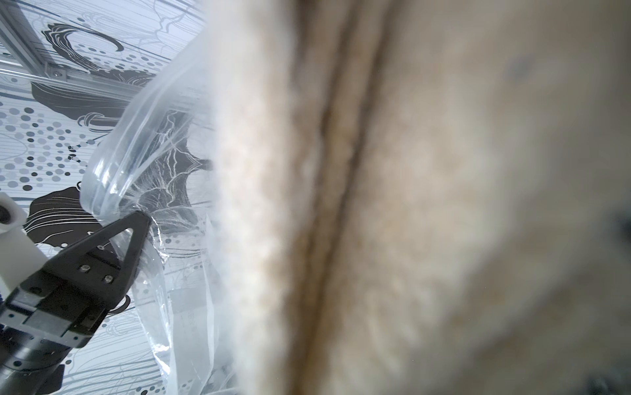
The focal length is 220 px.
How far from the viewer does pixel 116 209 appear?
22.0 cm

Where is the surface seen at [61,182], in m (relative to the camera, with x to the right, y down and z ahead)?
(-0.664, -0.038, 0.581)

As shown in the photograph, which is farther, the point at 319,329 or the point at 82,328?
the point at 82,328

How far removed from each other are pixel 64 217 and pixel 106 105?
30.7 cm

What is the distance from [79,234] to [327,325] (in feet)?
2.68

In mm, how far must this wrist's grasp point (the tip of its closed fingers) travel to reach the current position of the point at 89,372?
913

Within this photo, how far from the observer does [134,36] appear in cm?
45.5

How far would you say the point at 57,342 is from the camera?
0.20 meters

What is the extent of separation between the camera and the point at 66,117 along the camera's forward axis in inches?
22.99

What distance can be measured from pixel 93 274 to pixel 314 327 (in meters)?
0.24

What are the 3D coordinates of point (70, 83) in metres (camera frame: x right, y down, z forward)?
(-0.637, -0.281, 0.578)

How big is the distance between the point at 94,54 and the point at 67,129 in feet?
0.71

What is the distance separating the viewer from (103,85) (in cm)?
60.8

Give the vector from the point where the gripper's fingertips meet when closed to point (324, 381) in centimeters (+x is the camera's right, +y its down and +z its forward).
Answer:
(0.3, -0.4, -3.5)

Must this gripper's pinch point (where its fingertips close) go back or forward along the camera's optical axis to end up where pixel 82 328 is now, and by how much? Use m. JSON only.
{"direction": "forward", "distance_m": 0.100}

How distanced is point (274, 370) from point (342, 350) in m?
0.03

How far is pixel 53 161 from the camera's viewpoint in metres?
0.57

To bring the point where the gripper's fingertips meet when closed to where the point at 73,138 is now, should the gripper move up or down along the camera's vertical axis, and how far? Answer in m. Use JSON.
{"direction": "up", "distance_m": 0.200}

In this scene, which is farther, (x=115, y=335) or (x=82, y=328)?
(x=115, y=335)

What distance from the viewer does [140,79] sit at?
0.60 m

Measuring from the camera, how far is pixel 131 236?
226 millimetres

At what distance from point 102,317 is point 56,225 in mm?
590

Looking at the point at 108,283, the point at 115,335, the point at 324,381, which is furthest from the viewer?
the point at 115,335

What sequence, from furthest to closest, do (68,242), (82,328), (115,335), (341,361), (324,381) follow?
1. (115,335)
2. (68,242)
3. (82,328)
4. (341,361)
5. (324,381)

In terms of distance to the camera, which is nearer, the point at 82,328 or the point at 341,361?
the point at 341,361

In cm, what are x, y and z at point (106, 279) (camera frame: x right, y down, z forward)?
(-20.3, 7.5, 21.7)

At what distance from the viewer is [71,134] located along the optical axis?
0.59 meters
